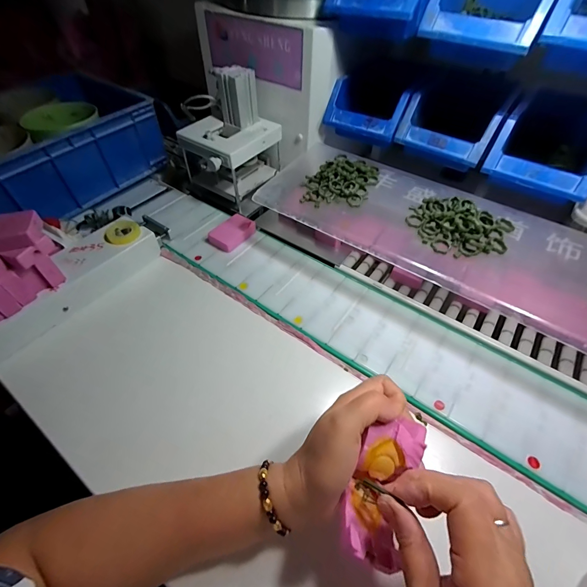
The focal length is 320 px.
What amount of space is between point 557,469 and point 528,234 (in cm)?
25.6

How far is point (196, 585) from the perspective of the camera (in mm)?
267

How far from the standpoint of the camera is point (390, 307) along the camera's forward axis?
0.438m

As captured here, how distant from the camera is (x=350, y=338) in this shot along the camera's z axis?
0.407m

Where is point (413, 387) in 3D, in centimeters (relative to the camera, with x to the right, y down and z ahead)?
(13.7, 10.7, 36.6)

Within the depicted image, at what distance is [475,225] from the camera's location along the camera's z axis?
36.0 centimetres

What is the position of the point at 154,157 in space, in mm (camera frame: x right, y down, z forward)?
(-275, -268, 637)

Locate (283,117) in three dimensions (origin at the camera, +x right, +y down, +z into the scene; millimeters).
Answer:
(-17, -304, 557)

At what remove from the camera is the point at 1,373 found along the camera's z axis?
1.278ft

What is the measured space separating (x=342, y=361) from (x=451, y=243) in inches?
7.40

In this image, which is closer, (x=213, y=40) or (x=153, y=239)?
(x=153, y=239)

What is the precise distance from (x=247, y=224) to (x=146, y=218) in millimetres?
168

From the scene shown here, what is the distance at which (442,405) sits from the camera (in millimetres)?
353

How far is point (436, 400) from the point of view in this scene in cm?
35.7

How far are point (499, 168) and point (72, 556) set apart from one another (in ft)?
1.890

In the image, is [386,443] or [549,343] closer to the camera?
[386,443]

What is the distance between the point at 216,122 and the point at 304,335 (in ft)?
1.373

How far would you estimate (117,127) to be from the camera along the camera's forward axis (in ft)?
1.824

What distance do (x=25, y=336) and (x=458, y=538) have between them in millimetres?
481

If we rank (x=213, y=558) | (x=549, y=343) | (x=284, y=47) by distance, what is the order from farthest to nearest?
(x=284, y=47)
(x=549, y=343)
(x=213, y=558)

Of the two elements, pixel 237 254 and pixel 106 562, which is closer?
pixel 106 562

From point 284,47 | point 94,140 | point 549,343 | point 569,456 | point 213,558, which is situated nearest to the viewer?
point 213,558

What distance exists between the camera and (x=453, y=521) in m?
0.182
